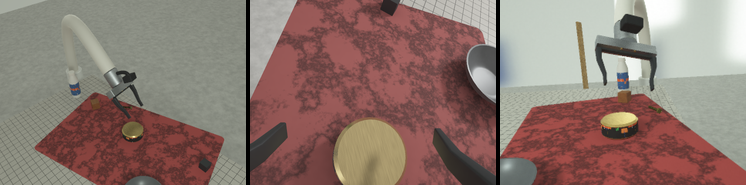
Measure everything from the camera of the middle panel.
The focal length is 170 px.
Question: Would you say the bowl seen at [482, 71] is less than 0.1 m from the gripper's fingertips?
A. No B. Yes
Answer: A

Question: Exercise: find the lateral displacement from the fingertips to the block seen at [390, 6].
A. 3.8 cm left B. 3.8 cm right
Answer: B

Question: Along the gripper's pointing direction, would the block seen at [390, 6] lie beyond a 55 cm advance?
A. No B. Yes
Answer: A

